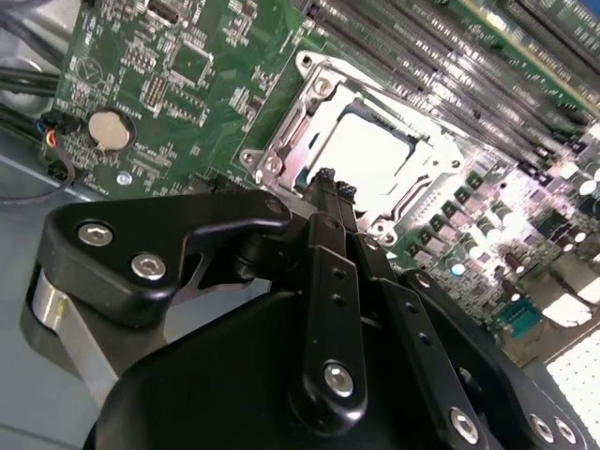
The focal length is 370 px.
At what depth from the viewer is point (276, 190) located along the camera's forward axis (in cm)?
20.1

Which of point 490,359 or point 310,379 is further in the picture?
point 490,359

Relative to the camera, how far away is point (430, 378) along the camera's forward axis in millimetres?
71

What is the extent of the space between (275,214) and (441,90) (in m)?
0.116

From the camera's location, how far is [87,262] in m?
0.067

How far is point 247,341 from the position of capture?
2.78 inches

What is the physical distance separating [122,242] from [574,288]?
23.5 centimetres

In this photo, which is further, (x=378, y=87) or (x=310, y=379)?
(x=378, y=87)

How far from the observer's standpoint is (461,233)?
0.716 ft

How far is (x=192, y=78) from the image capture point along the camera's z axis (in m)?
0.176

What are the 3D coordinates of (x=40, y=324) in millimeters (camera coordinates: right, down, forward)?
(-54, 21, 78)

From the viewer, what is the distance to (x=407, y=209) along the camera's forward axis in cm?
20.4

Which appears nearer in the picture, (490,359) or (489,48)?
(490,359)

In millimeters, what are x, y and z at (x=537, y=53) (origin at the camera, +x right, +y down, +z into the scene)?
(111, -78, 170)

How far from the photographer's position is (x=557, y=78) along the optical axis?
0.471 ft

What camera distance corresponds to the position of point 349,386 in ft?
0.205

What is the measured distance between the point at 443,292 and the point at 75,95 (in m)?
0.188

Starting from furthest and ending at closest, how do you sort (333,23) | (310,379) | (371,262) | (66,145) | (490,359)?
1. (66,145)
2. (333,23)
3. (371,262)
4. (490,359)
5. (310,379)

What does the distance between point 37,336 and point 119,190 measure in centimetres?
14.1

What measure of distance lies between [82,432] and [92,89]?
149 millimetres

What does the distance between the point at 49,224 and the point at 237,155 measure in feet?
0.431

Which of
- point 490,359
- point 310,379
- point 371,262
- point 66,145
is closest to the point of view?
point 310,379

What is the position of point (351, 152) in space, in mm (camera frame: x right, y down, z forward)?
(26, -35, 185)
